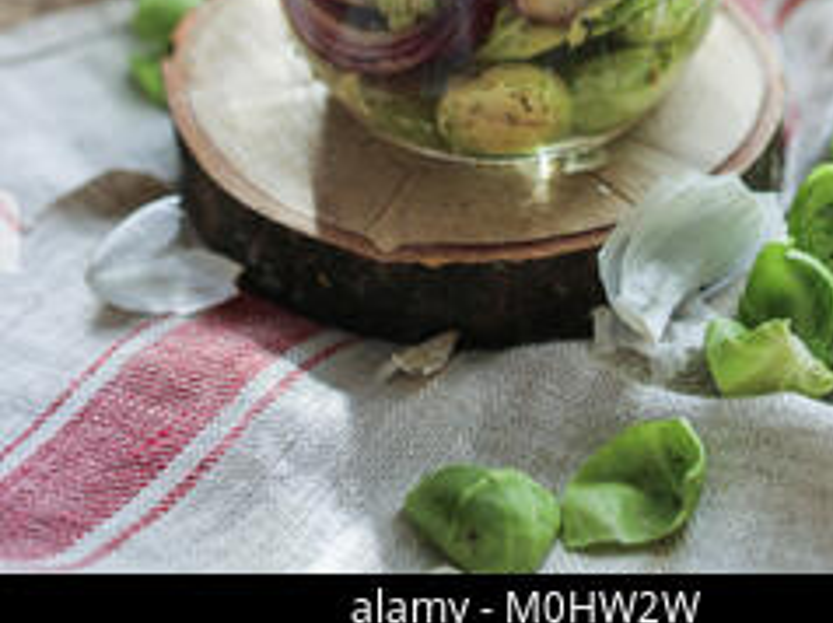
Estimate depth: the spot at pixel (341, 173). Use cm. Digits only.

64.4

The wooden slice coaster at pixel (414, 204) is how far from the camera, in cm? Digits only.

63.5

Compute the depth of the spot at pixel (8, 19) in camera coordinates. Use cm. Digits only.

73.0

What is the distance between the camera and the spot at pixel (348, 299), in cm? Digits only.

63.3

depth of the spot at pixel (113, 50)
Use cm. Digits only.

71.8

